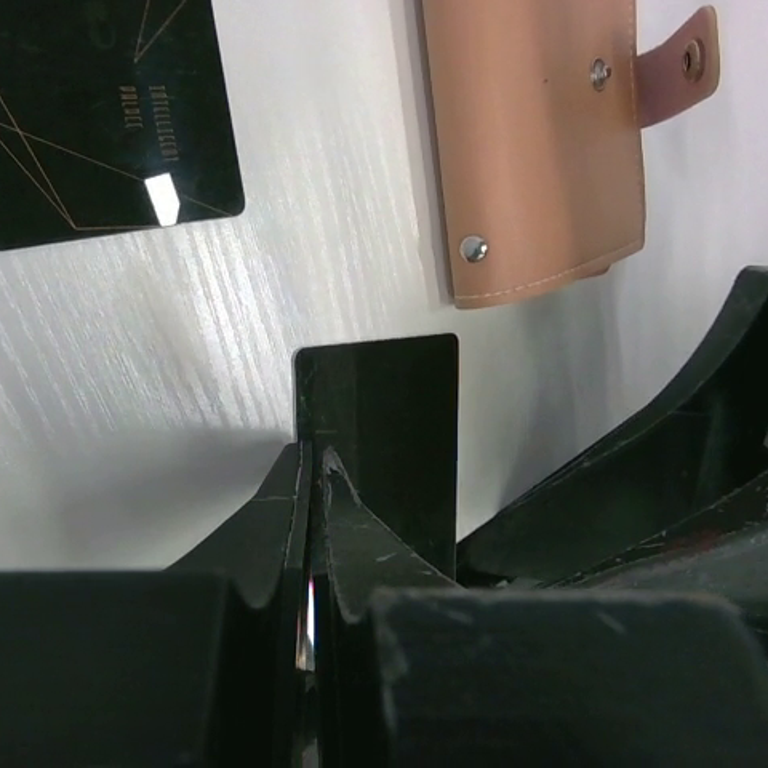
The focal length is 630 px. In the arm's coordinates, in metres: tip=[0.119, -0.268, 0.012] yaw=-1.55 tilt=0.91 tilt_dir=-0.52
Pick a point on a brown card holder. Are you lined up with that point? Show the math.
Brown card holder: pixel (546, 92)
Where the gripper would land if lowered straight down: (298, 461)
Offset right in the image ≈ 0.062 m
Offset up in the image ≈ 0.092 m
Image right, in the arm's axes = (cos(yaw), sin(yaw)) = (cos(-1.55), sin(-1.55)) = (0.021, -1.000)
Image up, in the arm's axes = (-sin(yaw), cos(yaw)) = (1.000, 0.021)
Move = offset right × image right + offset up × image up = 0.062 × (0.021, -1.000) + 0.092 × (1.000, 0.021) = (0.093, -0.060) m
Goal = tip + move = (0.119, -0.268) + (0.093, -0.060) = (0.212, -0.328) m
Distance to move = √(0.093² + (-0.060)²) = 0.111 m
Lined up (within 0.02 m)? 0.111 ≥ 0.02, so no
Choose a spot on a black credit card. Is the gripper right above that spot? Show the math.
Black credit card: pixel (88, 104)
Where the gripper would land if lowered straight down: (298, 461)
Offset right in the image ≈ -0.047 m
Offset up in the image ≈ 0.076 m
Image right, in the arm's axes = (cos(yaw), sin(yaw)) = (cos(-1.55), sin(-1.55)) = (0.021, -1.000)
Image up, in the arm's axes = (-sin(yaw), cos(yaw)) = (1.000, 0.021)
Move = offset right × image right + offset up × image up = -0.047 × (0.021, -1.000) + 0.076 × (1.000, 0.021) = (0.075, 0.049) m
Goal = tip + move = (0.119, -0.268) + (0.075, 0.049) = (0.194, -0.219) m
Distance to move = √(0.075² + 0.049²) = 0.090 m
Lined up (within 0.02 m)? 0.090 ≥ 0.02, so no
